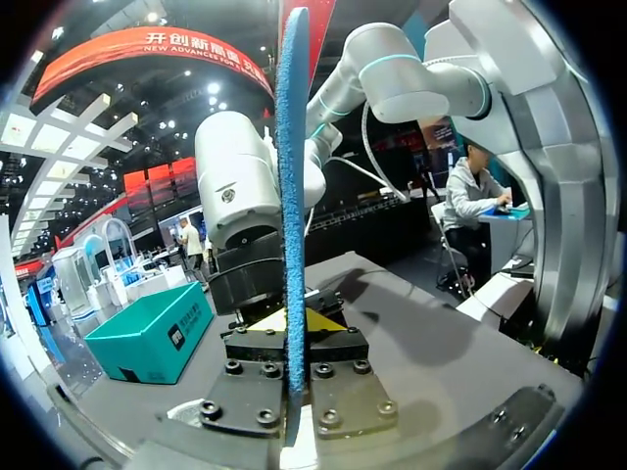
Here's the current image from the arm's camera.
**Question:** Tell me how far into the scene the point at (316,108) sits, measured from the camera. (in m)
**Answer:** 0.45

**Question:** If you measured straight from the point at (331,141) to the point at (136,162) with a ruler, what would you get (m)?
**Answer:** 6.65

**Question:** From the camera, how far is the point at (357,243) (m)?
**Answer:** 2.34

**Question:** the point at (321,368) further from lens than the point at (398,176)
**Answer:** no

